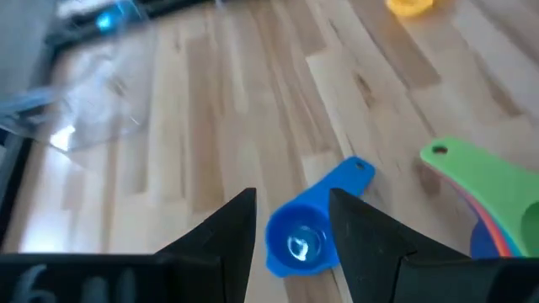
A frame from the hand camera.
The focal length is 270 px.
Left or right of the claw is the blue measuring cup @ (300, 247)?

right

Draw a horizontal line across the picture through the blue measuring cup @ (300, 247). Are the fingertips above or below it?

above

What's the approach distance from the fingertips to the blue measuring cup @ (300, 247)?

9.4 cm

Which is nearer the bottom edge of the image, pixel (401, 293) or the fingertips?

pixel (401, 293)

